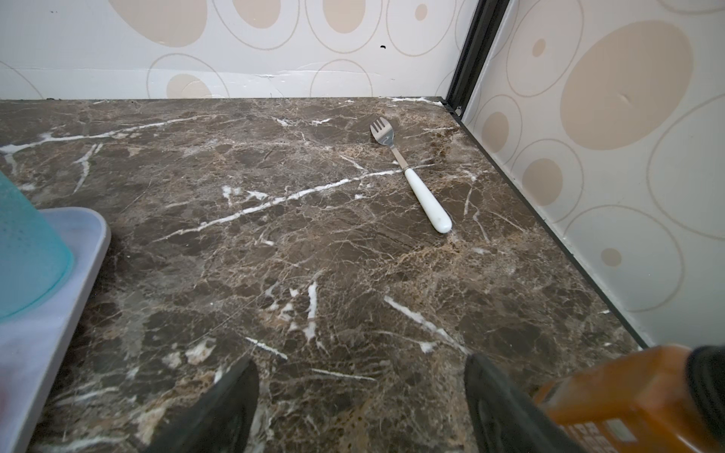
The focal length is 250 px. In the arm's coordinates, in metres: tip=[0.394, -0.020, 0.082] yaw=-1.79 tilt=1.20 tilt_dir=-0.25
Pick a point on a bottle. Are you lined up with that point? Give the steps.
Bottle: pixel (645, 401)
Going straight down, the gripper lands at: (348, 405)
Error right in the picture ≈ 0.101 m
Error up in the picture ≈ -0.010 m
Picture right, in the arm's axes = (cos(yaw), sin(yaw)) = (cos(-1.79), sin(-1.79)) = (-0.217, -0.976)
Picture up, in the arm's axes = (-sin(yaw), cos(yaw)) = (0.976, -0.217)
Move = error right * picture right + error up * picture up = 0.101 * (-0.217, -0.976) + (-0.010) * (0.976, -0.217) = (-0.032, -0.096) m
New position = tip + move = (0.394, -0.020) + (-0.032, -0.096) = (0.362, -0.116) m
Distance to move = sqrt((-0.032)^2 + (-0.096)^2) = 0.101 m
Lined up (within 0.02 m)? 0.101 >= 0.02, so no
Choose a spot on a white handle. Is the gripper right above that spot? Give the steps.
White handle: pixel (436, 214)
Going straight down, the gripper lands at: (348, 405)
Error right in the picture ≈ 0.077 m
Error up in the picture ≈ 0.137 m
Picture right, in the arm's axes = (cos(yaw), sin(yaw)) = (cos(-1.79), sin(-1.79)) = (-0.217, -0.976)
Picture up, in the arm's axes = (-sin(yaw), cos(yaw)) = (0.976, -0.217)
Move = error right * picture right + error up * picture up = 0.077 * (-0.217, -0.976) + 0.137 * (0.976, -0.217) = (0.117, -0.105) m
New position = tip + move = (0.394, -0.020) + (0.117, -0.105) = (0.511, -0.125) m
Distance to move = sqrt(0.117^2 + (-0.105)^2) = 0.157 m
Lined up (within 0.02 m)? 0.157 >= 0.02, so no
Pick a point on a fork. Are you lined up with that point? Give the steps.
Fork: pixel (381, 128)
Going straight down, the gripper lands at: (348, 405)
Error right in the picture ≈ 0.033 m
Error up in the picture ≈ 0.263 m
Picture right, in the arm's axes = (cos(yaw), sin(yaw)) = (cos(-1.79), sin(-1.79)) = (-0.217, -0.976)
Picture up, in the arm's axes = (-sin(yaw), cos(yaw)) = (0.976, -0.217)
Move = error right * picture right + error up * picture up = 0.033 * (-0.217, -0.976) + 0.263 * (0.976, -0.217) = (0.250, -0.089) m
New position = tip + move = (0.394, -0.020) + (0.250, -0.089) = (0.644, -0.109) m
Distance to move = sqrt(0.250^2 + (-0.089)^2) = 0.265 m
Lined up (within 0.02 m)? 0.265 >= 0.02, so no
